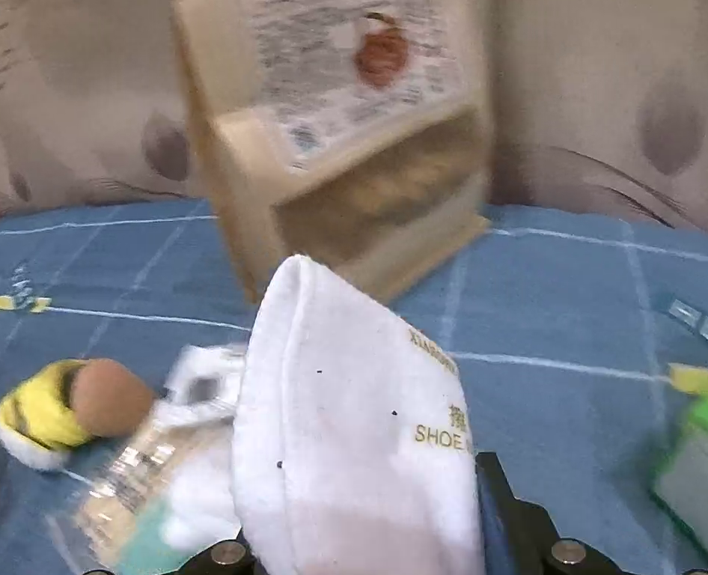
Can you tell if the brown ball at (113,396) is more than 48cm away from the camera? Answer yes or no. No
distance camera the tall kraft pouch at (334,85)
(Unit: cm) The camera is 21.7cm from the tall kraft pouch at (334,85).
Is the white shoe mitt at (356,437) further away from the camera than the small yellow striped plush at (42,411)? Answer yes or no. No
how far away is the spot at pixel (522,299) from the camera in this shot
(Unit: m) The depth is 0.273m.
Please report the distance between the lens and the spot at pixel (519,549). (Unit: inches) About 2.8in.
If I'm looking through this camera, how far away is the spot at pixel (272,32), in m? About 0.186m.
